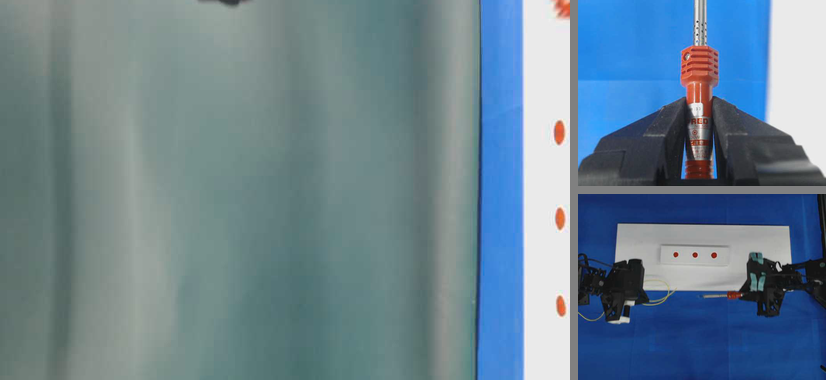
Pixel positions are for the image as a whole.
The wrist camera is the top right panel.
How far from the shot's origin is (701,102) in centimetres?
14.8

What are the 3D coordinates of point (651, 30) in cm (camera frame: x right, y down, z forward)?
(-5.0, -6.8, 25.7)

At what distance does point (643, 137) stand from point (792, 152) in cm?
4.7

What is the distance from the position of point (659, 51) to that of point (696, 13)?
0.333 feet

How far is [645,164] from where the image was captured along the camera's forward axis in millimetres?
69

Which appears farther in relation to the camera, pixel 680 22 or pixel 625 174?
pixel 680 22

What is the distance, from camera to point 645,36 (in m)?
0.26

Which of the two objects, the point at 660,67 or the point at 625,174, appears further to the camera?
the point at 660,67

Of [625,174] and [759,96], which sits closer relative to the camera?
[625,174]

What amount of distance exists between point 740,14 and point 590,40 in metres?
0.16

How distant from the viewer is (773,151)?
0.245 feet

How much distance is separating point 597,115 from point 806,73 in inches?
8.12

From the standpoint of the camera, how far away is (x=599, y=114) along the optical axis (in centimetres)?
25.8

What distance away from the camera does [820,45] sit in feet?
0.74

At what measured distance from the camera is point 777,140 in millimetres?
80

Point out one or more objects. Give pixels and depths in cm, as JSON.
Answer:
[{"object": "soldering iron", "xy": [699, 74], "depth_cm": 14.8}]

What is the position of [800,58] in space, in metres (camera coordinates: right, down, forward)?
(0.090, -0.035, 0.227)

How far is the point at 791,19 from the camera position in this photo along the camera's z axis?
23.2 cm
